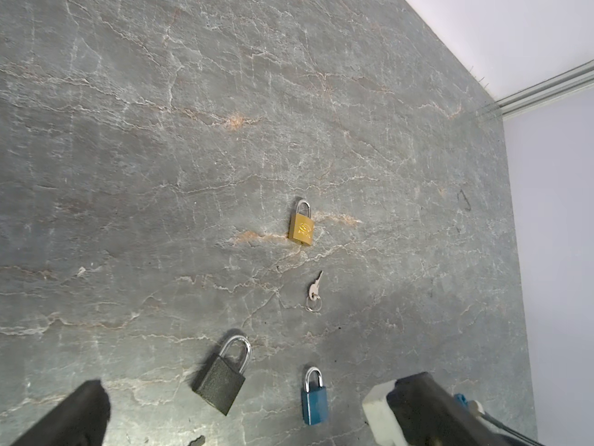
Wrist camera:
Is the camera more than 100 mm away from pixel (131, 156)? yes
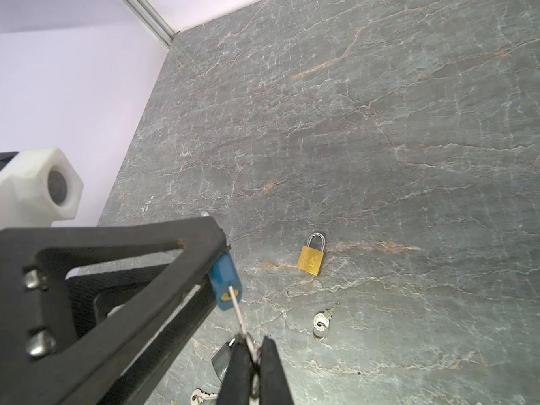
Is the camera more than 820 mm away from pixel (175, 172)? no
